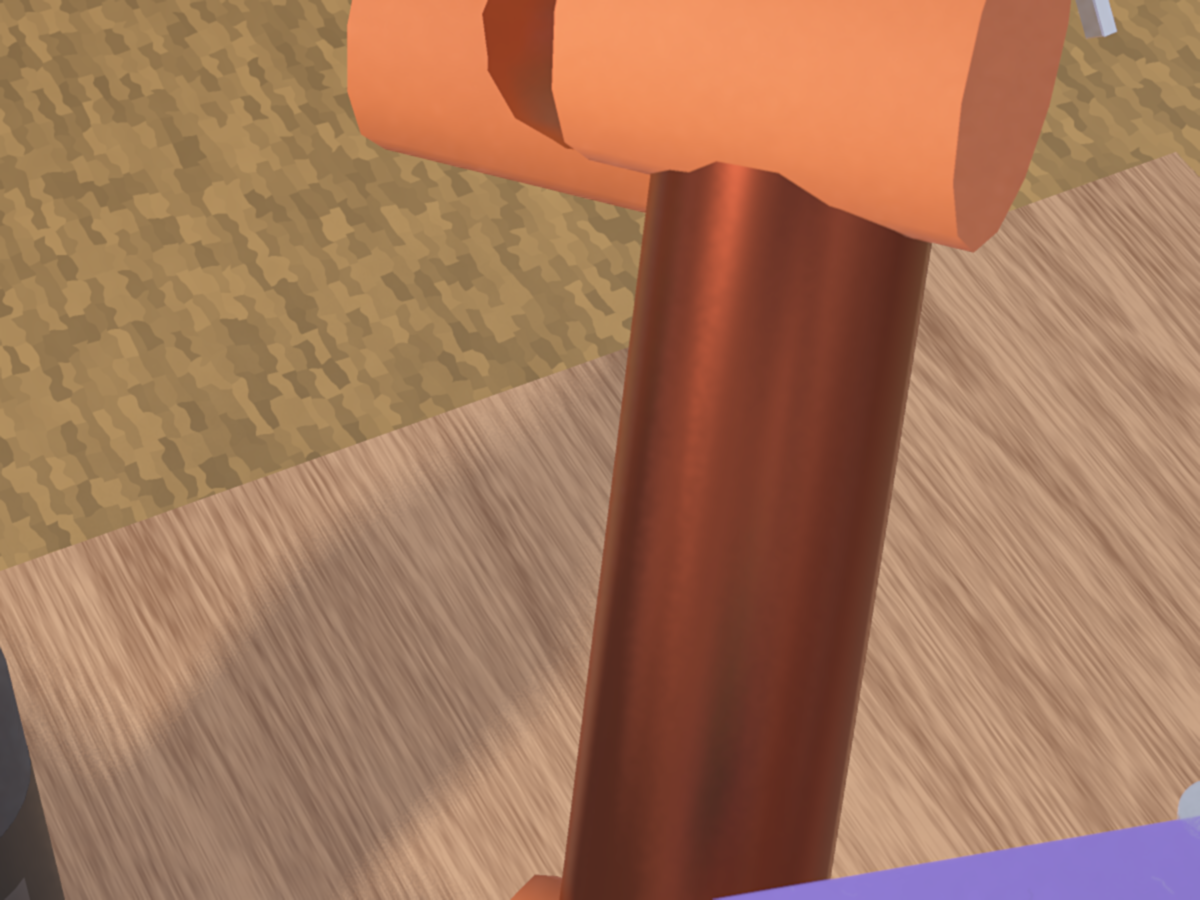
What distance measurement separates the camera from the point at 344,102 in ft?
9.581

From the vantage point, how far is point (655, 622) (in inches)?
32.04

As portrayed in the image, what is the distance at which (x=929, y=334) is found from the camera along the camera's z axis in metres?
1.318

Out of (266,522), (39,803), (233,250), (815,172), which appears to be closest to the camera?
(815,172)

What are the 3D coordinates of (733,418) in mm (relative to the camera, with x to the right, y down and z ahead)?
(29, -7, 788)

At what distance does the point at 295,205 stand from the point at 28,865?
186.5cm

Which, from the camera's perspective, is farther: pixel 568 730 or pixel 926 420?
pixel 926 420

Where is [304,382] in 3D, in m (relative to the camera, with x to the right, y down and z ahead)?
(-0.222, -0.051, 2.686)

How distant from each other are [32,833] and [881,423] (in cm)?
31.3

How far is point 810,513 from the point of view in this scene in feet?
2.619

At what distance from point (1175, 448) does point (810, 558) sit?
0.493m

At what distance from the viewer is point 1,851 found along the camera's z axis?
3.206 feet

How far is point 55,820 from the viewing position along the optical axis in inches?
46.15

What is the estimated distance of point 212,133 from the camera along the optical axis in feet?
9.514

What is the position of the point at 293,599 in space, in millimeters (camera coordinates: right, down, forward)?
(-106, 52, 1238)

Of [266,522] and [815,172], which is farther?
[266,522]

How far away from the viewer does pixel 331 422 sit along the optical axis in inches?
104.49

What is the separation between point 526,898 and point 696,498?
0.140 m

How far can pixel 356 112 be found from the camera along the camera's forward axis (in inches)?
37.34

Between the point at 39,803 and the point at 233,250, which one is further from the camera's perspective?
the point at 233,250

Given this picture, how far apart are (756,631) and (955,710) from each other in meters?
0.392

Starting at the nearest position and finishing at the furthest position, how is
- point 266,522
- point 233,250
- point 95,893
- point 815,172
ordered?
point 815,172 < point 95,893 < point 266,522 < point 233,250

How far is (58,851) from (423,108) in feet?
1.125
